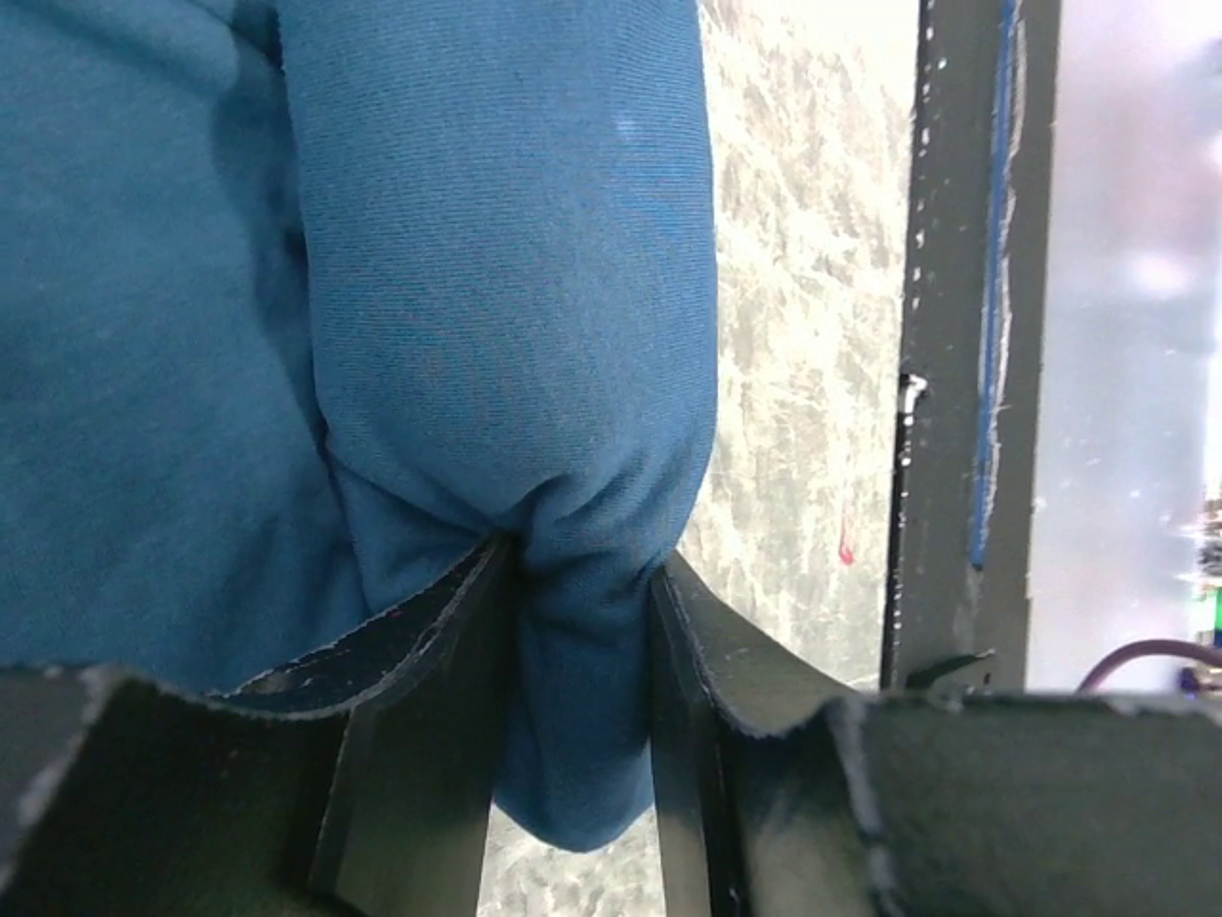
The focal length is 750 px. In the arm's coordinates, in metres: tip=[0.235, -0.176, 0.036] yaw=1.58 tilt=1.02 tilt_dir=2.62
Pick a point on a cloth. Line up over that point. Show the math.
Cloth: at (358, 276)
Going straight down, the gripper lands at: (511, 536)
Gap right in the picture ≈ -0.046 m
Gap up in the picture ≈ 0.048 m
Picture right, in the arm's axes = (cos(yaw), sin(yaw)) = (cos(1.58), sin(1.58)) = (-0.009, 1.000)
Picture up, in the arm's axes = (-sin(yaw), cos(yaw)) = (-1.000, -0.009)
Move = gap right · picture right + gap up · picture up = -0.046 · (-0.009, 1.000) + 0.048 · (-1.000, -0.009) = (-0.048, -0.046) m
Target = tip + move = (0.235, -0.176) + (-0.048, -0.046) = (0.187, -0.222) m
Distance to move = √((-0.048)² + (-0.046)²) = 0.066 m
Lined up already (within 0.02 m)? 0.066 ≥ 0.02, so no
